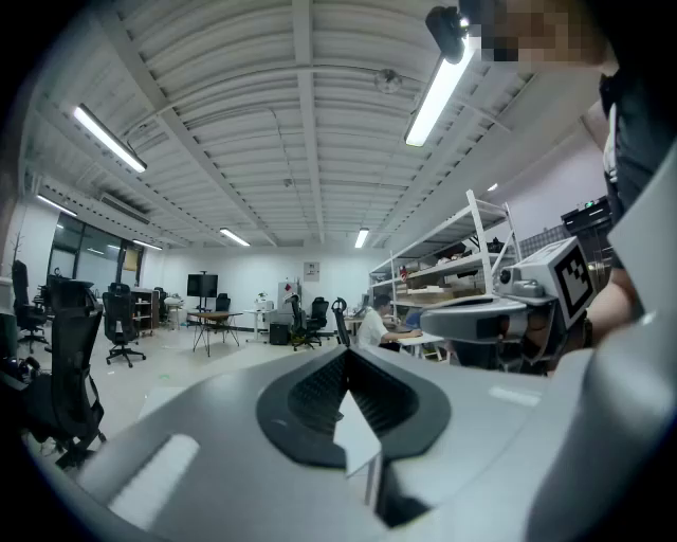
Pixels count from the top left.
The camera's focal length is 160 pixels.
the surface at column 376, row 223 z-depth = 383 centimetres
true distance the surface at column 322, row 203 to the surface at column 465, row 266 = 257 centimetres
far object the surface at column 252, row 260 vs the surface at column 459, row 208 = the surface at column 252, row 260
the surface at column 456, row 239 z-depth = 184 centimetres
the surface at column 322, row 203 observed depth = 295 centimetres
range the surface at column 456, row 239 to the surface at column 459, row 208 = 59 centimetres
